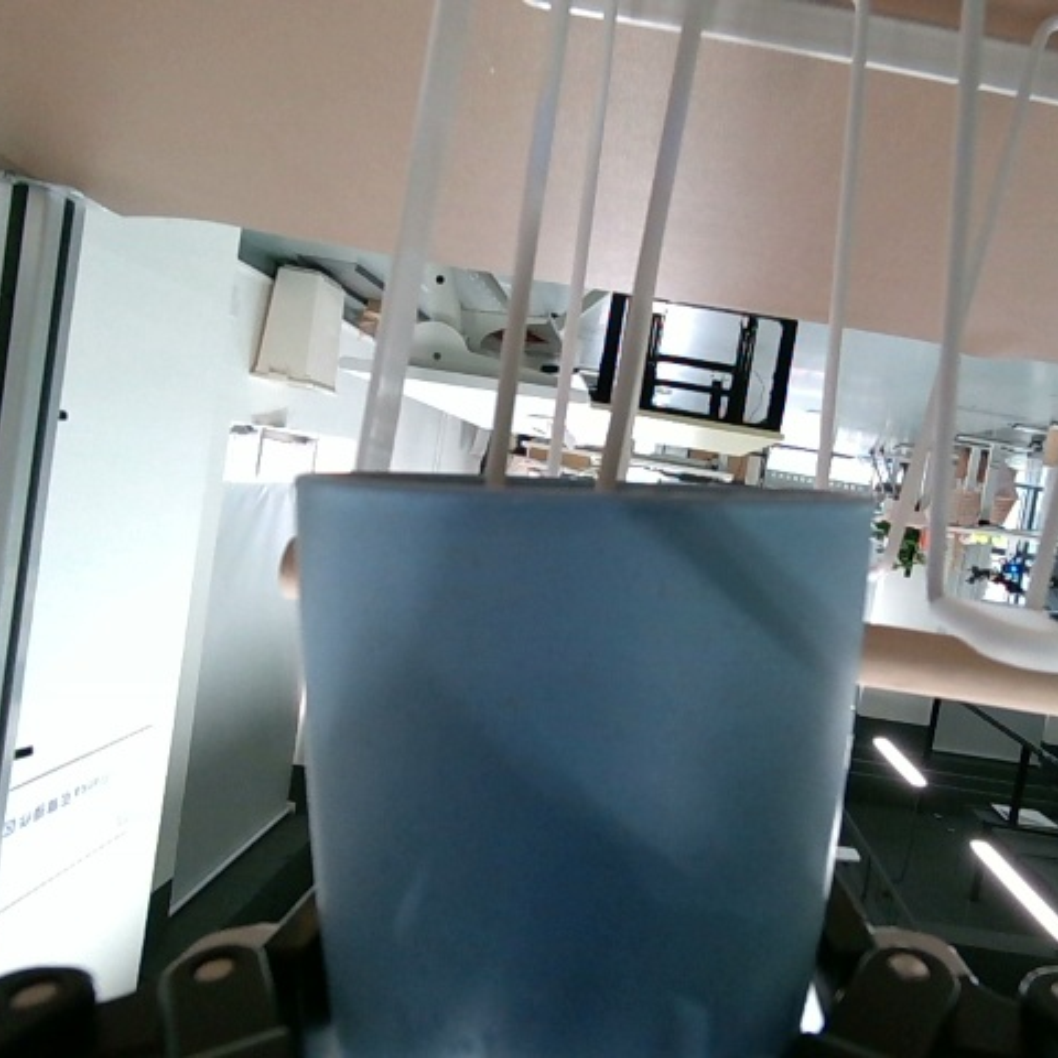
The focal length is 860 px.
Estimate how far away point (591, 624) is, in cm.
8.8
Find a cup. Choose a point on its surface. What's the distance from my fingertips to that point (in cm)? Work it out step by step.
Where the fingertips would meet: pixel (592, 861), depth ≈ 16.4 cm
Cup: pixel (583, 693), depth ≈ 8.9 cm
Ahead = object depth − fingertip depth = 8.9 − 16.4 = -7.5 cm
Right of the fingertips ≈ 0.4 cm
Down from the fingertips ≈ -4.6 cm
Distance = √(ahead² + right² + down²) = √((-7.5)² + 0.4² + (-4.6)²) = 8.8 cm
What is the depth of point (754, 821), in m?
0.099
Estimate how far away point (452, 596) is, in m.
0.089
